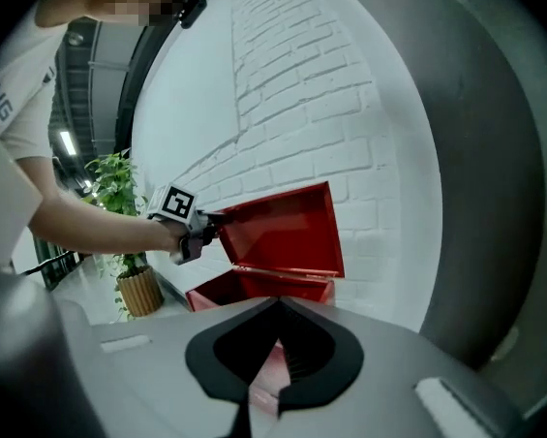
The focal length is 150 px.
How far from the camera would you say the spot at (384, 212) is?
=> Around 24.1 centimeters
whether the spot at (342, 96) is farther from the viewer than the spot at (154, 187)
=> No
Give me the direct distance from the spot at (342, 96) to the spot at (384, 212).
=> Around 25.7 centimeters
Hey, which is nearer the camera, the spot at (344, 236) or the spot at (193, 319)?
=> The spot at (193, 319)
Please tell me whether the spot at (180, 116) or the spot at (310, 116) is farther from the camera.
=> The spot at (180, 116)
